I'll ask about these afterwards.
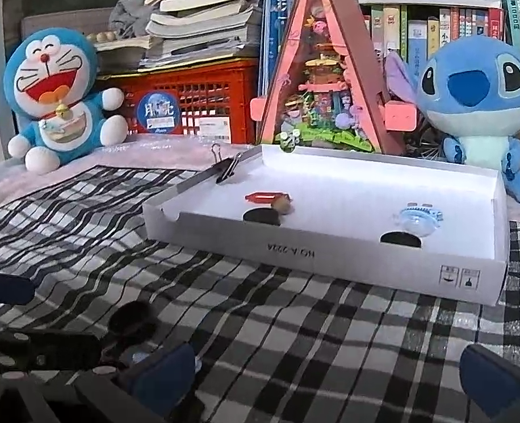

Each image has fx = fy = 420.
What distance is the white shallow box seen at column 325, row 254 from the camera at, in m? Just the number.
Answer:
0.289
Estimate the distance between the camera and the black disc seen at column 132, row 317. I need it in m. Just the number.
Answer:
0.261
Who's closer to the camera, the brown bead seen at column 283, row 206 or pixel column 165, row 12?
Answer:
brown bead seen at column 283, row 206
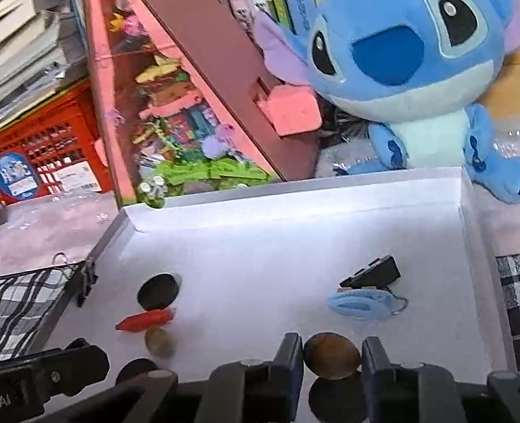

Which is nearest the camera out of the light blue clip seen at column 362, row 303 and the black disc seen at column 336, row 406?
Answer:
black disc
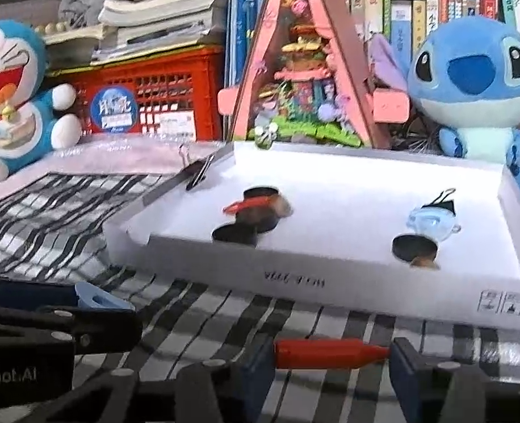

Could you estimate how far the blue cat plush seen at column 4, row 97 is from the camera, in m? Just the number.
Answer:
0.528
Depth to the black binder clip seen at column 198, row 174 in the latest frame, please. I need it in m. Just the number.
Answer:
0.398
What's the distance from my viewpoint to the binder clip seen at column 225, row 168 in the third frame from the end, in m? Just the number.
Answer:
0.472
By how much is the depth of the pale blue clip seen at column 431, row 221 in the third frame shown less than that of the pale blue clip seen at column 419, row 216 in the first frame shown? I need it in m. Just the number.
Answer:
0.057
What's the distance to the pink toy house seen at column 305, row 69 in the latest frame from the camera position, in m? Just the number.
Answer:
0.434
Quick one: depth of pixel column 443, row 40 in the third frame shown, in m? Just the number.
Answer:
0.366
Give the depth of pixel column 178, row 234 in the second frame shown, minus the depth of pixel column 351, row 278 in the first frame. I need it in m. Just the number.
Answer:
0.069
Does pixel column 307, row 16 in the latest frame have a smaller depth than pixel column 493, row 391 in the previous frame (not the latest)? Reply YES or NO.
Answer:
NO.
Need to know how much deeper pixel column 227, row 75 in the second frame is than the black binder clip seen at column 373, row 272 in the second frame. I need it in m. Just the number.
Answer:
0.064
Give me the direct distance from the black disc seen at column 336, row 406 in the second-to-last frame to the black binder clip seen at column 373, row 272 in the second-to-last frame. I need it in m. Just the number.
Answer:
0.087
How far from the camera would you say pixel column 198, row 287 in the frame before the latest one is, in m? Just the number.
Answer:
0.299
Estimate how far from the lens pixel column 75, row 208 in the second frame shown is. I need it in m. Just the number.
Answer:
0.477
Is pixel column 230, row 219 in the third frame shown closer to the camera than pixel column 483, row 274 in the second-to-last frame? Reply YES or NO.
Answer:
NO.
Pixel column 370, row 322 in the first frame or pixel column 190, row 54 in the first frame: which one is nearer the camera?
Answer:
pixel column 370, row 322 in the first frame
